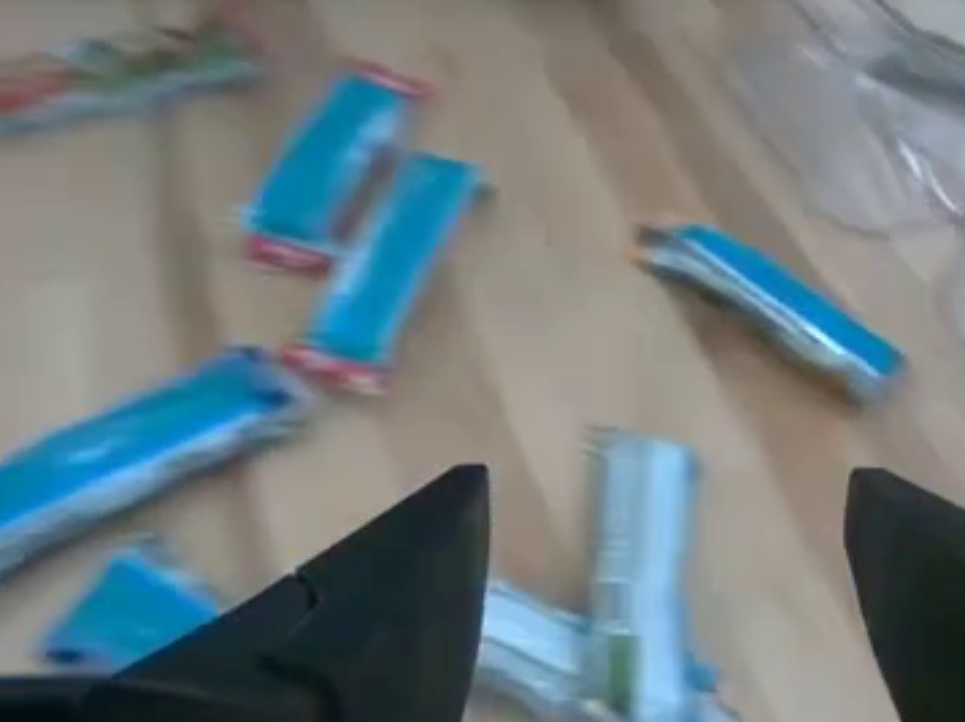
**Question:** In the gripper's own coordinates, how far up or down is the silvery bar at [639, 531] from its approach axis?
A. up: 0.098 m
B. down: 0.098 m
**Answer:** B

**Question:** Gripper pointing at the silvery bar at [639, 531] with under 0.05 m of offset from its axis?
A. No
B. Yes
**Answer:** A

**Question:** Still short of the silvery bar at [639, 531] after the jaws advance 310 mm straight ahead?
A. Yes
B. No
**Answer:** B

